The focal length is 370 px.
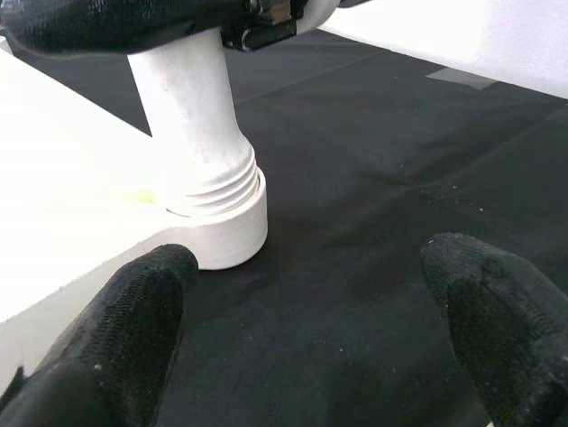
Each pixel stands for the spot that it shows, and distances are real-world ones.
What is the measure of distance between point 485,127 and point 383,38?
0.293 meters

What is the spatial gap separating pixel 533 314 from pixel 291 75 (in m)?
0.513

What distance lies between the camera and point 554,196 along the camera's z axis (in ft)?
0.926

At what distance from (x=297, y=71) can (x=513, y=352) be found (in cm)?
52.9

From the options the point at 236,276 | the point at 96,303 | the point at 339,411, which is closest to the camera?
the point at 96,303

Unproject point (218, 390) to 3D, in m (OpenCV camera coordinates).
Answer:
(-0.033, 0.089, 0.184)

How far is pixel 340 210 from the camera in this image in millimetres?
284

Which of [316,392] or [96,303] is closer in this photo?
[96,303]

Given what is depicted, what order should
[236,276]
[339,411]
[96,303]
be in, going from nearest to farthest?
1. [96,303]
2. [339,411]
3. [236,276]

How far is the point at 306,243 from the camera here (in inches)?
10.16

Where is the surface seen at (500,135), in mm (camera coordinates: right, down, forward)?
(213, -76, 358)

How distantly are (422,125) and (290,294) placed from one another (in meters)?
0.258

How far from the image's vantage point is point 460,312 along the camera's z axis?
0.082 m

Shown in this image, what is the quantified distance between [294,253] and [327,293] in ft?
0.132

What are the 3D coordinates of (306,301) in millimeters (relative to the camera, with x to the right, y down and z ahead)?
(13, 53, 221)

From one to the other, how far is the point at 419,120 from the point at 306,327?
0.926 ft

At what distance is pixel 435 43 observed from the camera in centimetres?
51.7

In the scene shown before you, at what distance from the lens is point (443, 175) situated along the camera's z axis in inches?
12.26

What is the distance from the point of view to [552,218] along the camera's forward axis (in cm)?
26.4

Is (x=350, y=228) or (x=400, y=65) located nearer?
(x=350, y=228)

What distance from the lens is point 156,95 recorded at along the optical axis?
0.172 m

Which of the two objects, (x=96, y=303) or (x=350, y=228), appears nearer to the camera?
(x=96, y=303)

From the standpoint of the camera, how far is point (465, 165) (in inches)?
12.64
